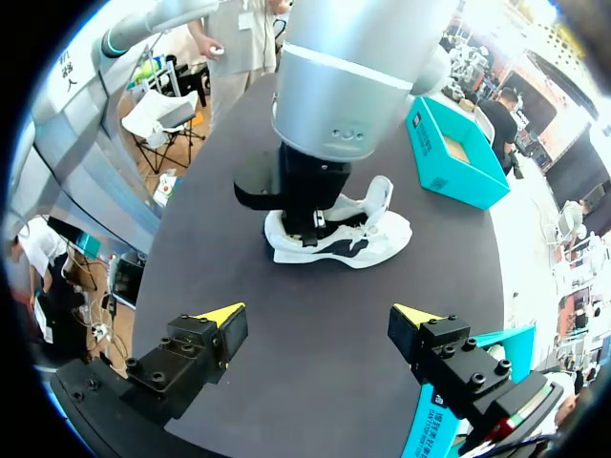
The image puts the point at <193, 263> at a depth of 13.7 inches.
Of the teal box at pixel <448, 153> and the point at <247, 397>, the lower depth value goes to the point at <247, 397>.
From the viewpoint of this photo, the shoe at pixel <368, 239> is 13.5 inches away.
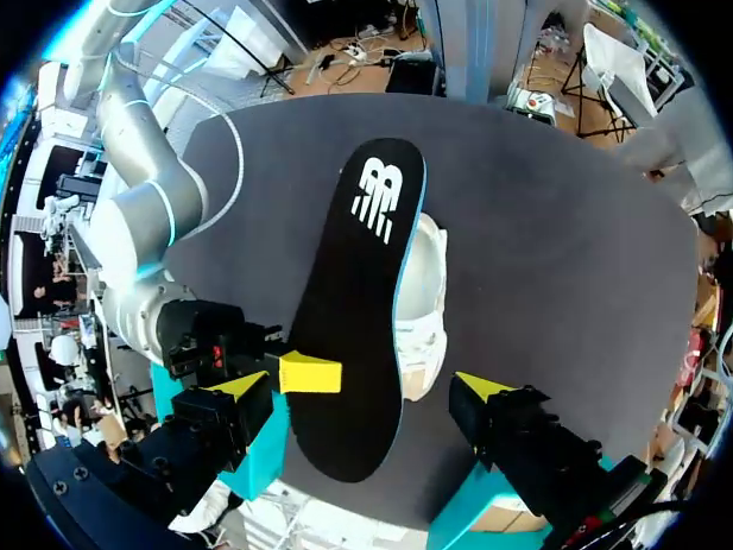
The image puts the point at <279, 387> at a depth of 5.7 inches.
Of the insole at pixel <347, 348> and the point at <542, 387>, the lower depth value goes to the insole at pixel <347, 348>.
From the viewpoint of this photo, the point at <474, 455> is 14.3 inches away.
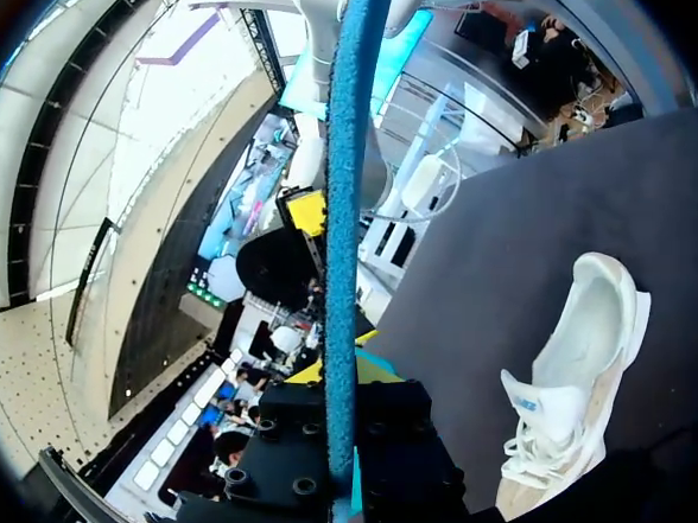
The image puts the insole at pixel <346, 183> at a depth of 2.1 inches.
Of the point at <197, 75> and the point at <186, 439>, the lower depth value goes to the point at <197, 75>.
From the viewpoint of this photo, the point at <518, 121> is 54.5 inches away.
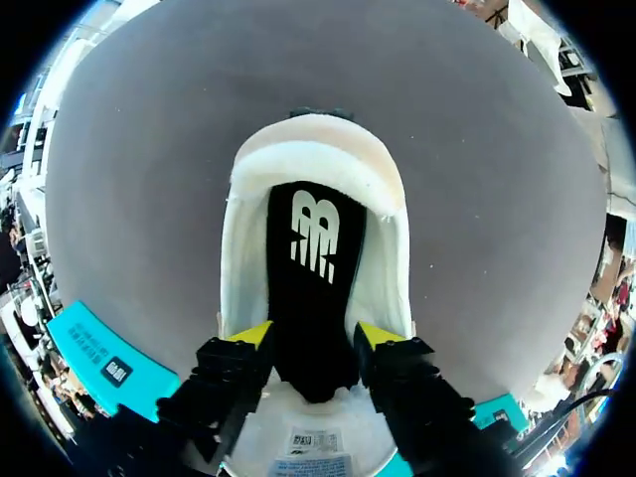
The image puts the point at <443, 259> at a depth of 6.7 inches.
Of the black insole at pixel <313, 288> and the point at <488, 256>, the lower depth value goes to the black insole at pixel <313, 288>.
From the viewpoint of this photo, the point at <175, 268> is 7.4 inches away.
